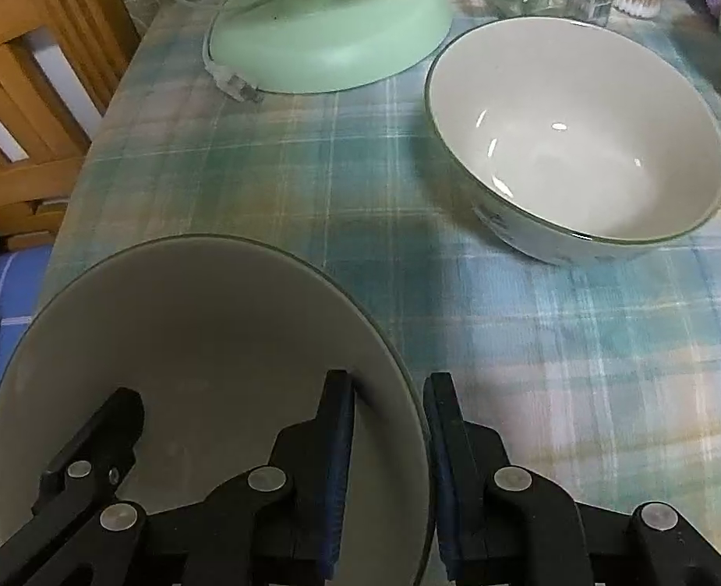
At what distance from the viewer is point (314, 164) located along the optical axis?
0.246 metres

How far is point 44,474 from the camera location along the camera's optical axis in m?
0.100

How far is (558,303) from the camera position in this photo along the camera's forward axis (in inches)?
7.86

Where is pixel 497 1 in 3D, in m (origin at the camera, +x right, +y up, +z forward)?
(0.094, 0.202, 0.279)

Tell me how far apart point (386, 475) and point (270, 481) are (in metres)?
0.041

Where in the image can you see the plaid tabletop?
(662, 356)

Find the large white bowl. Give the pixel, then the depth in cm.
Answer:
[577, 153], 20.6 cm

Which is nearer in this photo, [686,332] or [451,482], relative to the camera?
[451,482]

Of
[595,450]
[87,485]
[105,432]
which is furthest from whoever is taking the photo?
[595,450]

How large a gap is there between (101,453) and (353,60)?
0.247 meters

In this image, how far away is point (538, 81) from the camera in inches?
7.71

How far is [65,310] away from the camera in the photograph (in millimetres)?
124

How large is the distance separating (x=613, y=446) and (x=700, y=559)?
0.130 metres

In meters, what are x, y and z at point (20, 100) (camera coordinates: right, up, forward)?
(-0.403, 0.216, 0.426)

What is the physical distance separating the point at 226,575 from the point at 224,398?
0.099 meters

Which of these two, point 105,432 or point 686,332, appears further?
point 686,332

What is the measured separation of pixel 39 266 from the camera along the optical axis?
0.593 m

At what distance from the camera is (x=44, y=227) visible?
0.668 meters

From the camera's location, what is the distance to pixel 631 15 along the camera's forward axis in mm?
294
